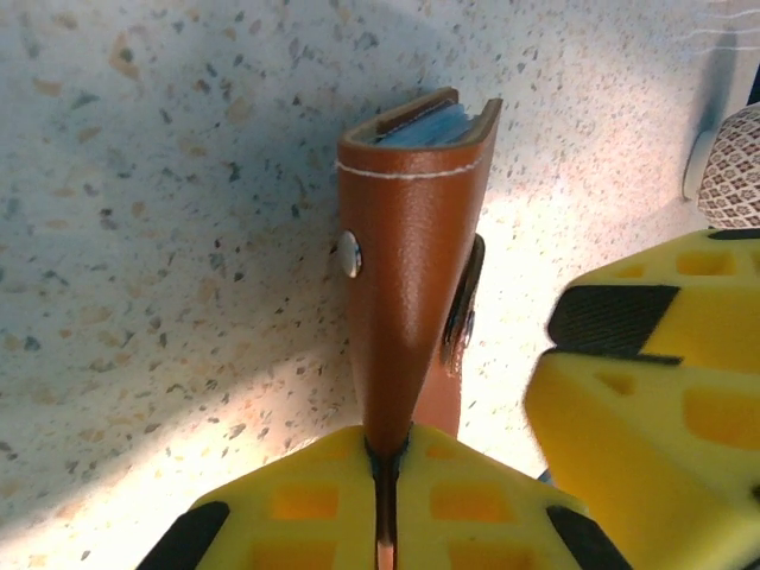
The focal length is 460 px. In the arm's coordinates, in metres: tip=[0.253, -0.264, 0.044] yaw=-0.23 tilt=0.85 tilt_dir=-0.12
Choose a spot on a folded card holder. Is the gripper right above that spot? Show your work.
Folded card holder: at (410, 267)
Where the gripper would land: (283, 387)
Gap right in the image: about -0.008 m (measured parallel to the ground, though from here the point appears right of the landing spot)
Gap up in the image: about 0.044 m
Image right, in the arm's axes = (cos(yaw), sin(yaw)) = (cos(-0.23), sin(-0.23)) = (0.974, -0.228)
Image up, in the arm's axes = (-sin(yaw), cos(yaw)) = (0.228, 0.974)
Move = gap right * image right + gap up * image up = -0.008 * (0.974, -0.228) + 0.044 * (0.228, 0.974) = (0.002, 0.045) m
Goal = tip + move = (0.253, -0.264) + (0.002, 0.045) = (0.255, -0.219) m
Length of the move = sqrt(0.002^2 + 0.045^2) = 0.045 m
Lined up (within 0.02 m)? 0.045 >= 0.02, so no
